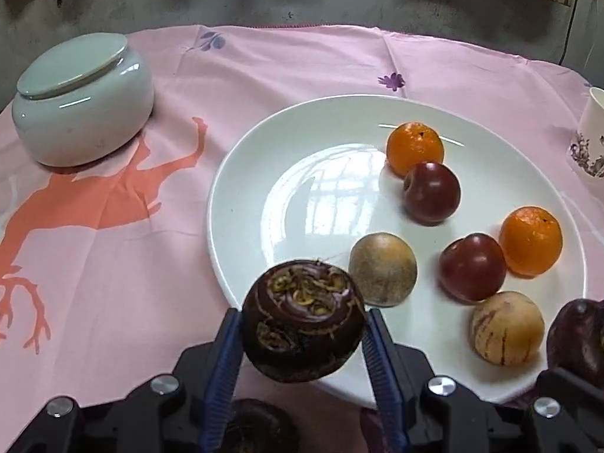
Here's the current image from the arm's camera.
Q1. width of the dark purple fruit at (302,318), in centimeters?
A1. 3.9 cm

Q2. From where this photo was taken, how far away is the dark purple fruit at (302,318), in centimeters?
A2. 10.6 cm

